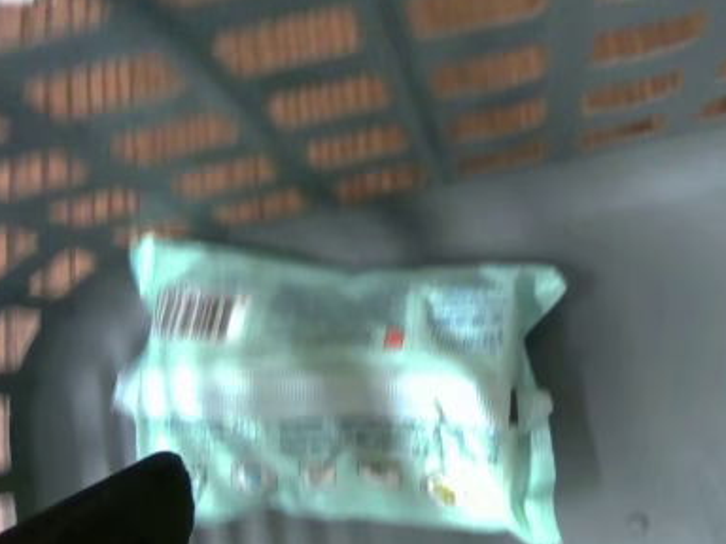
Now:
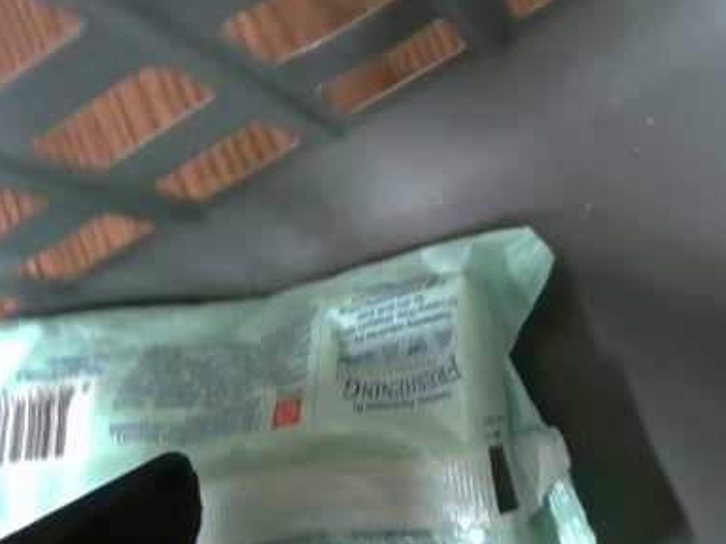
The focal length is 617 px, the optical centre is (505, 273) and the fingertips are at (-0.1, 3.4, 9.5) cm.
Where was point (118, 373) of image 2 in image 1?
[265, 294]
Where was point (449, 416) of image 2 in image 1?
[493, 364]
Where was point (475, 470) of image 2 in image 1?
[500, 399]
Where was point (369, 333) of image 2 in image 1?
[449, 307]
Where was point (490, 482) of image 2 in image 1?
[507, 407]
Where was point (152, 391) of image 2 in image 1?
[290, 311]
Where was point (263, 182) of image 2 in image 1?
[384, 199]
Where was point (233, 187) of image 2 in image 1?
[366, 198]
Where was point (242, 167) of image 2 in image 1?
[382, 188]
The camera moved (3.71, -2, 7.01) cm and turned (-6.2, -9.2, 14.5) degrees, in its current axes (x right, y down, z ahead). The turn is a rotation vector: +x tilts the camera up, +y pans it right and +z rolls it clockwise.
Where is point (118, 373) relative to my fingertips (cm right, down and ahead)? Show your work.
In image 1: (265, 294)
Lens distortion: small
Corrected for the turn = (265, 294) rotated by (6.2, 9.2, -14.5) degrees = (377, 273)
Parallax in x = 377 - 118 = 259 px
Pixels from centre = 377 - 505 = -128 px
Depth = (focal length · move right - pixels from centre · move ahead) / parallax = (617 · 3.71 - (-128) · 7.01) / 259 = (2289.07 - (-897.28)) / 259 = 3186.35 / 259 = 12.3 cm
Right of the camera = (x - centre x) · depth / focal length = (118 - 505) · 12.3 / 617 = -7.7 cm
Down from the camera = (y - centre y) · depth / focal length = (373 - 273) · 12.3 / 617 = 2.0 cm
From the fingertips = (right, down, depth) - fingertips = (-7.7, 2.0, 12.3) - (-0.1, 3.4, 9.5) = (-7.6, -1.4, 2.8) cm
Between the fingers? no
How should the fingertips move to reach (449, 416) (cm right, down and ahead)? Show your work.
In image 1: (493, 364)
Lens distortion: small
Corrected for the turn = (493, 364) rotated by (6.2, 9.2, -14.5) degrees = (606, 285)
Parallax in x = 606 - 449 = 157 px
Pixels from centre = 606 - 505 = 101 px
Depth = (focal length · move right - pixels from centre · move ahead) / parallax = (617 · 3.71 - 101 · 7.01) / 157 = (2289.07 - 708.01) / 157 = 1581.06 / 157 = 10.1 cm
Right of the camera = (x - centre x) · depth / focal length = (449 - 505) · 10.1 / 617 = -0.9 cm
Down from the camera = (y - centre y) · depth / focal length = (416 - 273) · 10.1 / 617 = 2.3 cm
From the fingertips = (right, down, depth) - fingertips = (-0.9, 2.3, 10.1) - (-0.1, 3.4, 9.5) = (-0.8, -1.1, 0.6) cm
Between the fingers? maybe
